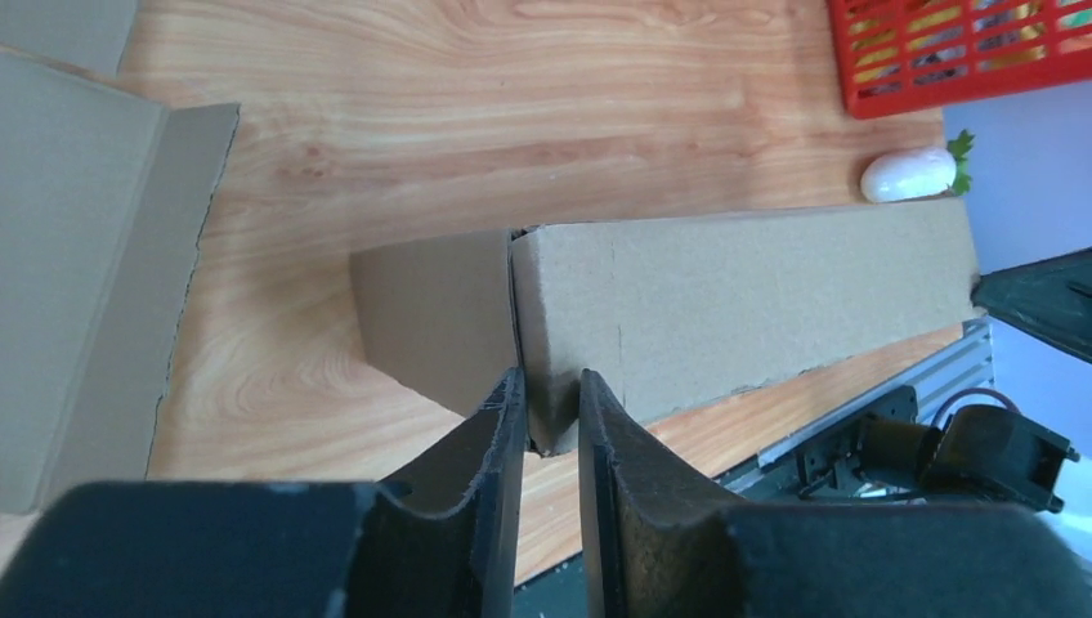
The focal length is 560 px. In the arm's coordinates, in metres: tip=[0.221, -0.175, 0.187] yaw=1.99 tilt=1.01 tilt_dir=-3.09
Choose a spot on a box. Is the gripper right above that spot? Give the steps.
Box: at (746, 296)
Where the gripper would land: (550, 379)
Error right in the picture ≈ 0.073 m
Error up in the picture ≈ 0.024 m
Picture right, in the arm's axes = (cos(yaw), sin(yaw)) = (cos(1.99), sin(1.99)) = (-0.407, 0.913)
Picture up, in the arm's axes = (-sin(yaw), cos(yaw)) = (-0.913, -0.407)
Move = error right × picture right + error up × picture up = 0.073 × (-0.407, 0.913) + 0.024 × (-0.913, -0.407) = (-0.052, 0.057) m
New position = tip + move = (0.221, -0.175) + (-0.052, 0.057) = (0.169, -0.118) m
Length of the move = √((-0.052)² + 0.057²) = 0.077 m
Lined up (within 0.02 m)? 0.077 ≥ 0.02, so no
